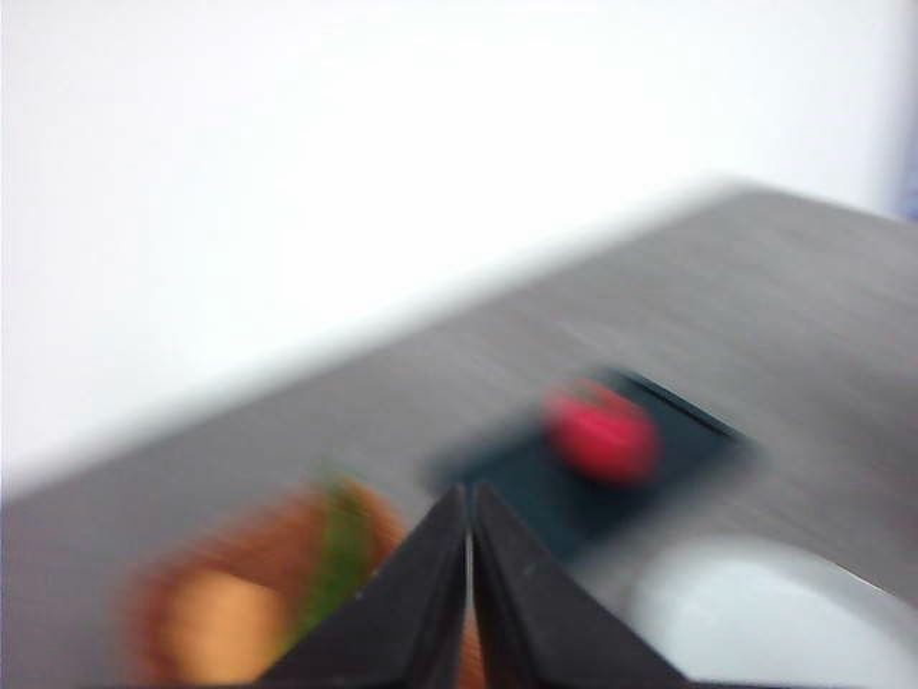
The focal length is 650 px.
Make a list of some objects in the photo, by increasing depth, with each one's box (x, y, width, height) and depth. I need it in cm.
white plate: [627, 538, 291, 151], 46.1 cm
green cucumber: [287, 482, 85, 165], 48.4 cm
brown bowl: [126, 479, 359, 210], 51.5 cm
black tray: [430, 369, 313, 191], 55.6 cm
red tomato: [546, 383, 112, 101], 56.3 cm

